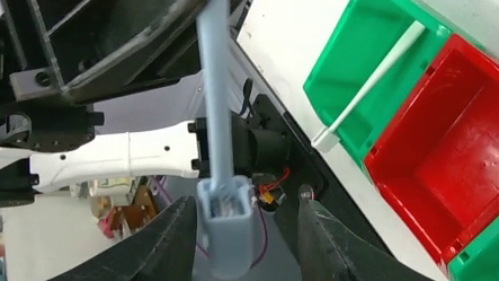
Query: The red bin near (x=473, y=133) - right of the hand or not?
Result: Yep.
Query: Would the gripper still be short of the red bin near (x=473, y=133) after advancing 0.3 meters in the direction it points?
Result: Nope.
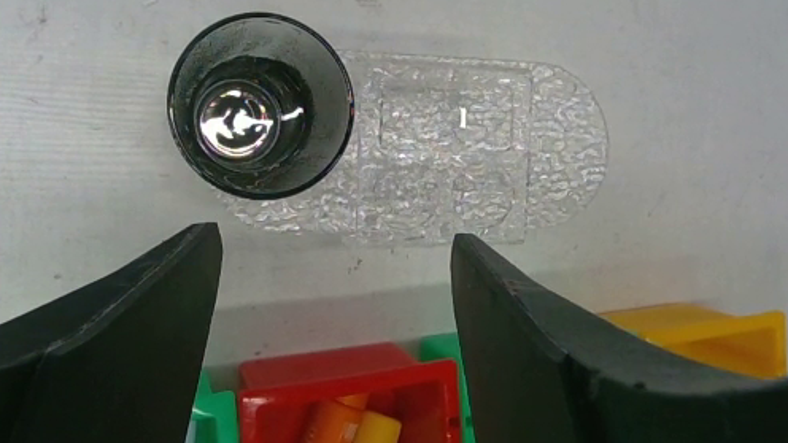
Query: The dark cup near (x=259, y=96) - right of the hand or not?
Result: Nope.
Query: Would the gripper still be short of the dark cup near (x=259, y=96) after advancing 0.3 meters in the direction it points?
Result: Nope.
